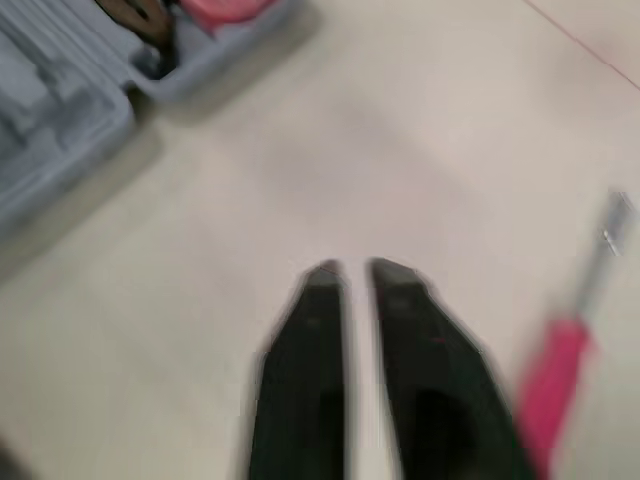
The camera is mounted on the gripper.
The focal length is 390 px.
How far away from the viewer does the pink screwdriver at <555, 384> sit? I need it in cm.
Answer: 17.8
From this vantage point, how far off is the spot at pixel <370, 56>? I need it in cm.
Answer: 22.7
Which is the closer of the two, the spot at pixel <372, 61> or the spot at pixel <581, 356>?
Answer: spot at pixel <581, 356>
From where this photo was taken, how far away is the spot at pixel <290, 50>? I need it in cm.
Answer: 22.4
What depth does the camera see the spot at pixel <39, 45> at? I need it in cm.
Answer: 20.1
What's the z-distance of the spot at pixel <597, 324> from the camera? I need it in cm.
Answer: 19.5
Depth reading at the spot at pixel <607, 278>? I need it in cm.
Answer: 20.3
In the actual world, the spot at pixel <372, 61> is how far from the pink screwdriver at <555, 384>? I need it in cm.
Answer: 19.4
